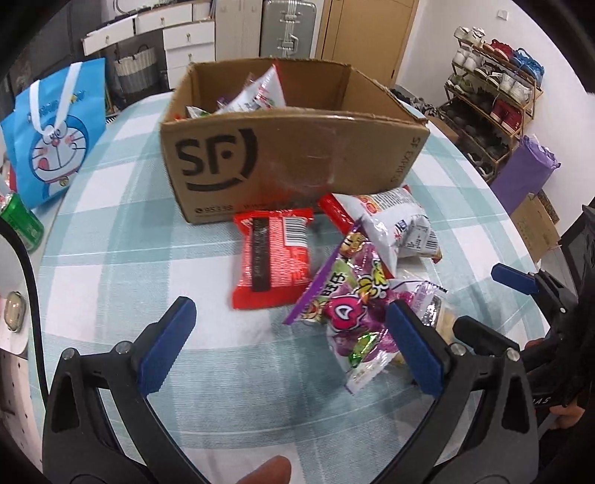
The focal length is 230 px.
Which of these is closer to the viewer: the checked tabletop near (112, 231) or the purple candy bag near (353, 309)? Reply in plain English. The closer one is the purple candy bag.
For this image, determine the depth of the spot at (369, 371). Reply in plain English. Looks like 0.12 metres.
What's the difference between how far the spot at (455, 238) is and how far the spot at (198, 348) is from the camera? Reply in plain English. 0.09 metres, approximately.
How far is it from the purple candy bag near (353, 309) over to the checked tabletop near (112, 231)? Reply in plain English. Roughly 0.25 metres.
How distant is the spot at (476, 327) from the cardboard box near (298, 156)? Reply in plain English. Around 0.17 metres.
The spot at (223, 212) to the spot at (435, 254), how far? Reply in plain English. 0.20 metres
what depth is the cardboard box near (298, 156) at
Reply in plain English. 0.16 metres.
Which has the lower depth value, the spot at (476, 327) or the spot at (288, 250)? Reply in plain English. The spot at (476, 327), it seems.
